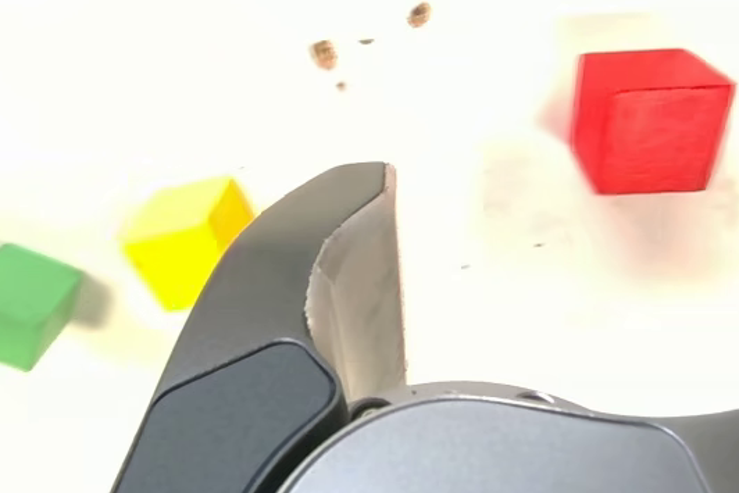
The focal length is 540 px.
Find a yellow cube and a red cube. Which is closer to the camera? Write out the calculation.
Yellow cube: at (185, 238), depth ~ 21.7 cm
Red cube: at (648, 120), depth ~ 17.2 cm
Comparison: 17.2 < 21.7
Answer: red cube
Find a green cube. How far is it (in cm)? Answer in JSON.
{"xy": [13, 304], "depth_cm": 24.9}
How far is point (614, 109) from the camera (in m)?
0.171
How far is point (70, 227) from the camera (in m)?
0.265
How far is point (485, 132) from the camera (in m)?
0.227
